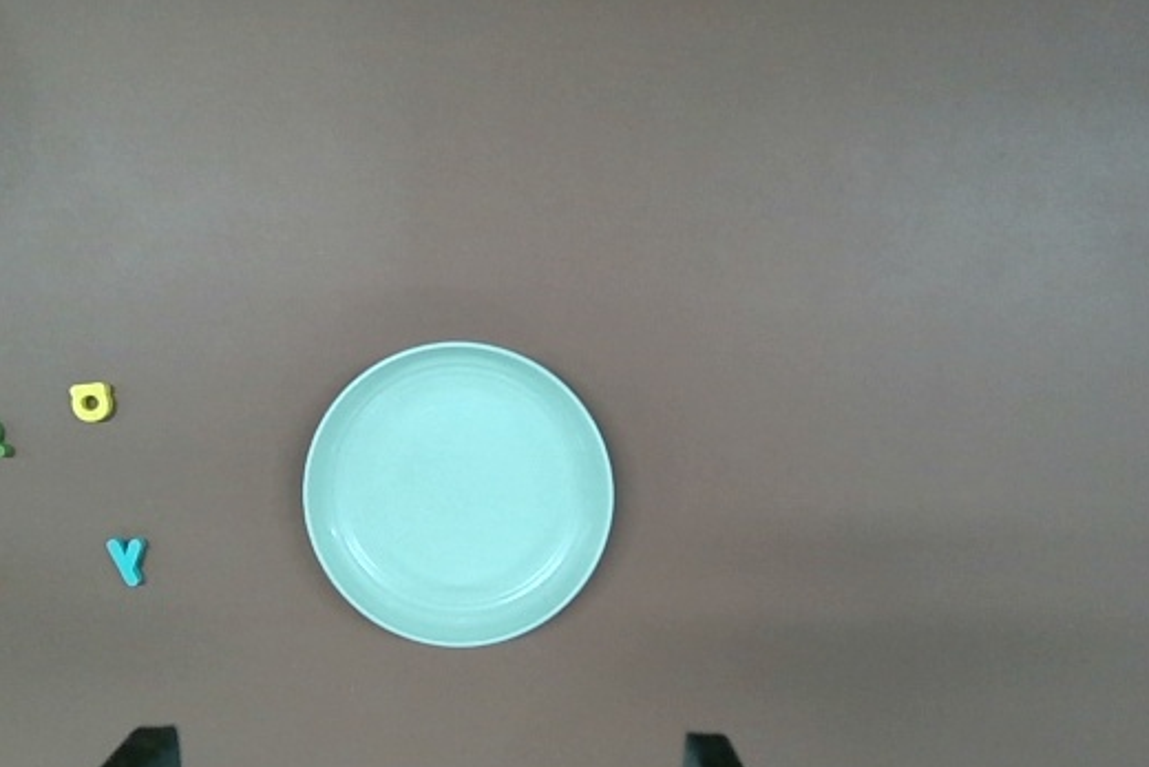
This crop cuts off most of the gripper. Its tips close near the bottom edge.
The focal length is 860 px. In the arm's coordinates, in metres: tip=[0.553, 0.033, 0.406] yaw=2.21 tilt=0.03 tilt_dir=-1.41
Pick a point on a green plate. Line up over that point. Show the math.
Green plate: at (458, 494)
Where the gripper would land: (492, 469)
Offset right in the image ≈ -0.022 m
Offset up in the image ≈ -0.016 m
Image right, in the arm's axes = (cos(yaw), sin(yaw)) = (cos(2.21), sin(2.21)) = (-0.597, 0.803)
Image up, in the arm's axes = (-sin(yaw), cos(yaw)) = (-0.803, -0.597)
Move = offset right × image right + offset up × image up = -0.022 × (-0.597, 0.803) + (-0.016) × (-0.803, -0.597) = (0.026, -0.008) m
Goal = tip + move = (0.553, 0.033) + (0.026, -0.008) = (0.579, 0.025) m
Distance to move = √(0.026² + (-0.008)²) = 0.027 m
Lined up to begin with (within 0.02 m)? 0.027 ≥ 0.02, so no
